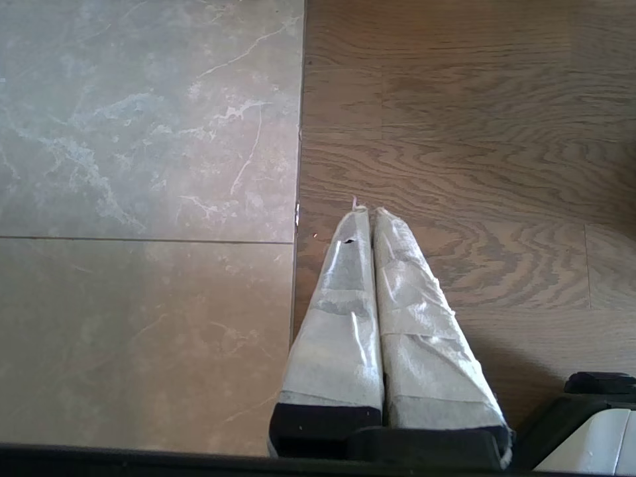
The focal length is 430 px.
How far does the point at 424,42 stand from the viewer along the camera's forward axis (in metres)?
0.708

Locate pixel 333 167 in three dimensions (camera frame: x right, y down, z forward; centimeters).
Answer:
(2.5, -11.1, 67.8)

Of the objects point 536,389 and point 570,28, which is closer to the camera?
point 536,389

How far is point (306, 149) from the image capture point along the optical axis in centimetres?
68.6

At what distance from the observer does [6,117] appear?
723 mm

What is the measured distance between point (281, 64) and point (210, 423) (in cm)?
56.9

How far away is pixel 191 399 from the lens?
1.991 feet

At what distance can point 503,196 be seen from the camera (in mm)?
653

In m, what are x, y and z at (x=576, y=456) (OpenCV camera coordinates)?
(0.223, 0.189, 0.357)

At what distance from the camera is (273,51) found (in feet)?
2.374

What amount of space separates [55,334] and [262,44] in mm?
565

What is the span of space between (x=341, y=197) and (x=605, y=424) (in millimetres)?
438

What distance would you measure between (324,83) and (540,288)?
1.535ft

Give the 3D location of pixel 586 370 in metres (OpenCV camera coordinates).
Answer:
(0.387, 0.190, 0.599)

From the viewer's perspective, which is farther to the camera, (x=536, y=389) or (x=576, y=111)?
(x=576, y=111)

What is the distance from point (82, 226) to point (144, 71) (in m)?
0.278

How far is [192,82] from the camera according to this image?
0.718 metres

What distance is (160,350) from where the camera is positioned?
0.626 meters

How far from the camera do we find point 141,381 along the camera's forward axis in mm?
618

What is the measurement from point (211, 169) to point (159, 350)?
28.5cm

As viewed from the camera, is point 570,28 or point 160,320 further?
point 570,28
